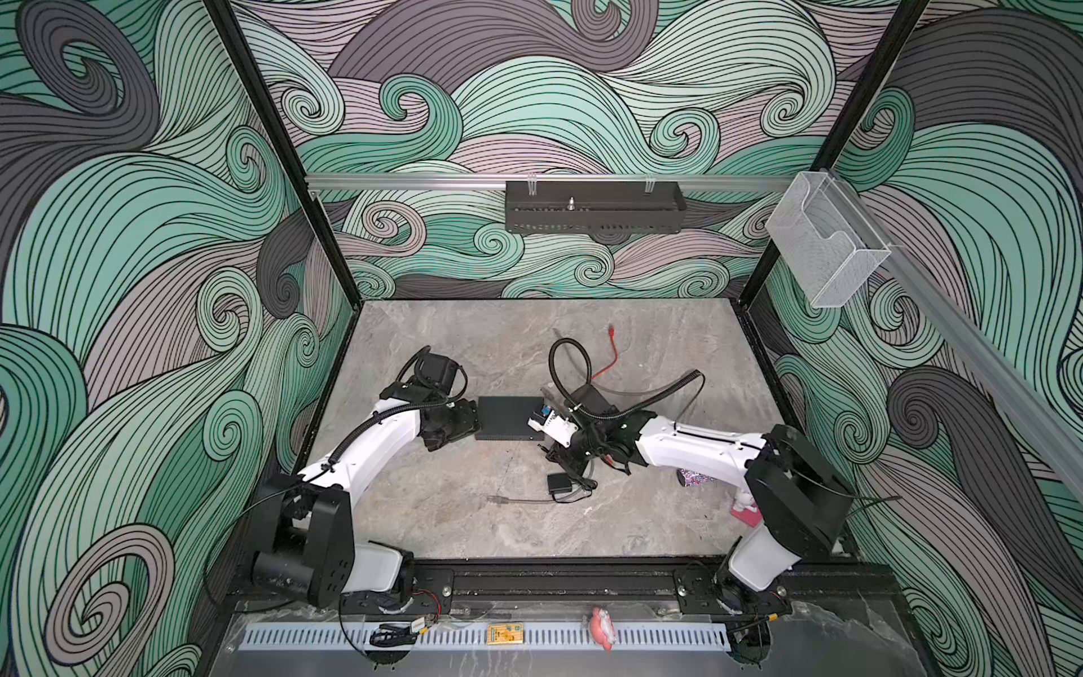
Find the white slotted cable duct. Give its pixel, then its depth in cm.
(258, 636), 70.7 cm
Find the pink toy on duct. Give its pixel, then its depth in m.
(603, 628), 0.668 m
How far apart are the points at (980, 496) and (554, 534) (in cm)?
68.9
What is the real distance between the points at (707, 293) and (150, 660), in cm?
143.9
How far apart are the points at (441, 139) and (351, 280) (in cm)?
52.5
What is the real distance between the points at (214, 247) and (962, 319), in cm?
125.3
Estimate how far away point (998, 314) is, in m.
0.60
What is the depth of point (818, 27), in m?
0.77
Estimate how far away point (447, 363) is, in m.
0.73
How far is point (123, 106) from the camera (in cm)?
56.5
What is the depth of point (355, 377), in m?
1.07
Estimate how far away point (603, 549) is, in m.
0.80
